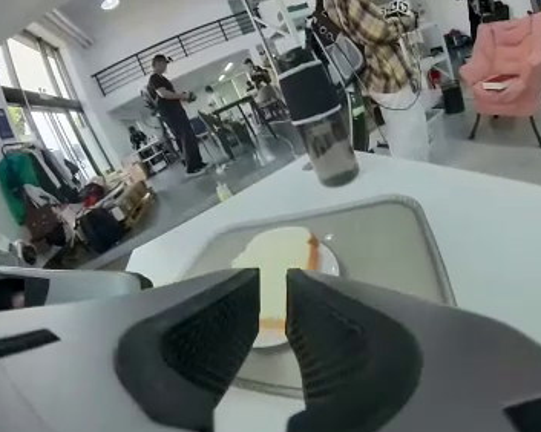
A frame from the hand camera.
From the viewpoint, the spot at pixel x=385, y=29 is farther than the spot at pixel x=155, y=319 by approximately 24.8 in.
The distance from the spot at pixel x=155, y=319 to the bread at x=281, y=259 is 8.5 in.
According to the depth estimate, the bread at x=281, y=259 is 10.9 in from the camera.
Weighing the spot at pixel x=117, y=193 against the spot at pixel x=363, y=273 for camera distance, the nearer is the spot at pixel x=363, y=273.
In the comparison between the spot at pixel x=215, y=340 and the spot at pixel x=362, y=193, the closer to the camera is the spot at pixel x=215, y=340.
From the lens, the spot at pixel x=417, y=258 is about 8.8 in away.
